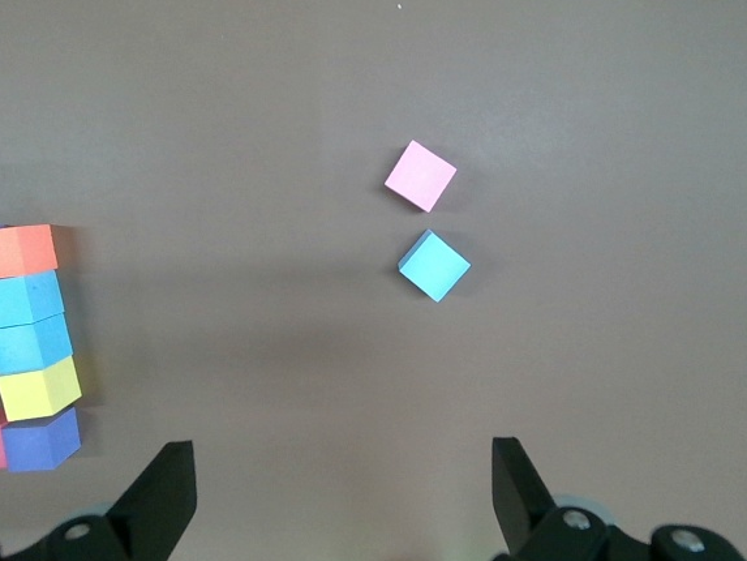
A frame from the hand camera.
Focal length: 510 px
* **the orange block near (7, 252) z distance from camera:** 60.3 centimetres
* **the yellow block near (33, 393) distance from lens:** 62.7 centimetres
* **the pink block near (419, 178) width, estimated:** 6.2 centimetres
* **the yellow block near (33, 393) grasp width:** 5.7 centimetres
